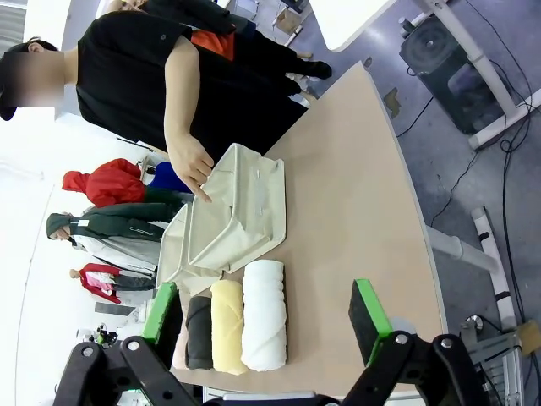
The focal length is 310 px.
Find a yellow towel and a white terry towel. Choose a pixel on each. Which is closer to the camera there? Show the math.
Yellow towel: pixel (226, 308), depth ≈ 68.0 cm
White terry towel: pixel (264, 334), depth ≈ 51.5 cm
Depths: 51.5 < 68.0
Answer: white terry towel
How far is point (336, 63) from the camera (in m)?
2.107
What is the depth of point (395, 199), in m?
0.437
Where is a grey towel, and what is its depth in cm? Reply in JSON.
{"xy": [198, 317], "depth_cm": 80.0}
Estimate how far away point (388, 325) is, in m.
0.101
